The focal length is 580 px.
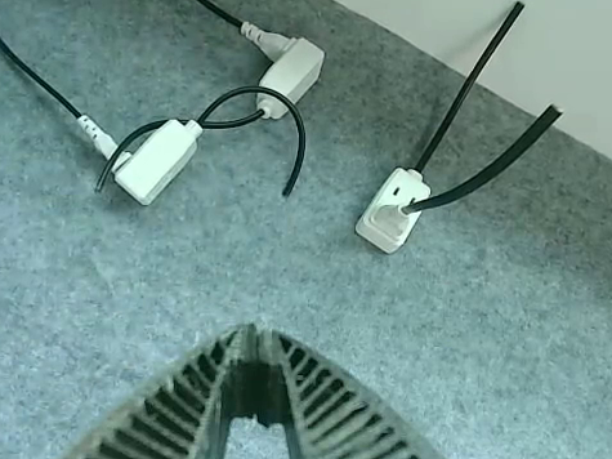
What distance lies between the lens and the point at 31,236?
1.109ft

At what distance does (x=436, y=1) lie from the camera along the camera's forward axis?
0.384m

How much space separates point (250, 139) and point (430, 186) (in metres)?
0.128

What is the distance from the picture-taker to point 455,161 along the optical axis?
16.30 inches

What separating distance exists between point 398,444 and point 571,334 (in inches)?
13.01

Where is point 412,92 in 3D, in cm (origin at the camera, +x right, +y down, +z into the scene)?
(7.8, -10.1, 42.8)

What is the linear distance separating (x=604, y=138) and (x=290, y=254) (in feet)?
0.807

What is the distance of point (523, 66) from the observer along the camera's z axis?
399 millimetres

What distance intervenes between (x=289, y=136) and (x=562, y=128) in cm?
20.5

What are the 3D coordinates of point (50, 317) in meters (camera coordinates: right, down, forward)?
(-0.142, 0.049, 0.323)

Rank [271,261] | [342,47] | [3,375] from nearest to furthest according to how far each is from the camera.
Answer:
[3,375]
[271,261]
[342,47]

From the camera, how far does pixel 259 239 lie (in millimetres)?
365

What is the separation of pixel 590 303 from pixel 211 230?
0.844 ft

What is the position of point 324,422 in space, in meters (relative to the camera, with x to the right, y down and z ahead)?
(0.003, 0.034, 0.101)

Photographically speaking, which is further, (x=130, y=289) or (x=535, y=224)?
(x=535, y=224)

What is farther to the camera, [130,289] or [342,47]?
[342,47]

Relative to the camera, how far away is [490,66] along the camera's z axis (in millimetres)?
413

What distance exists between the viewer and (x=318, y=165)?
393mm

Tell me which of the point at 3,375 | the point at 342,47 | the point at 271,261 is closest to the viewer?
the point at 3,375

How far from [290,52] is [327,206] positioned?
107 millimetres

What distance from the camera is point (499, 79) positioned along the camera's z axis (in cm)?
41.8

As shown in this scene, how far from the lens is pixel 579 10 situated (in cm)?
34.4

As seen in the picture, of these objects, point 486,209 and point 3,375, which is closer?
point 3,375
